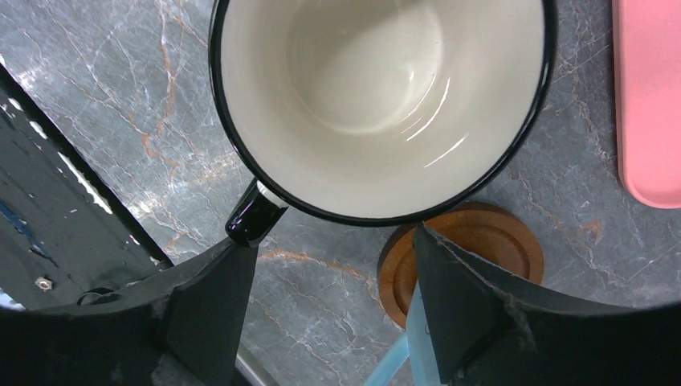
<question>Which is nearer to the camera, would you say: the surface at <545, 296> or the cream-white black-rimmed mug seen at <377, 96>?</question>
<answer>surface at <545, 296></answer>
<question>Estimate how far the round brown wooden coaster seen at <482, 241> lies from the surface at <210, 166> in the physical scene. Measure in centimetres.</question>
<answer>17.5</answer>
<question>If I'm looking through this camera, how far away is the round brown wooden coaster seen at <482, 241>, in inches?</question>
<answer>8.6</answer>
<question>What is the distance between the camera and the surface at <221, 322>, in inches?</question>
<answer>4.1</answer>
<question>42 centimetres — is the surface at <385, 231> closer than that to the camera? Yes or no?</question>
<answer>Yes.</answer>
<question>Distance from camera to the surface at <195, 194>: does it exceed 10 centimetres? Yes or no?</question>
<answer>Yes.</answer>
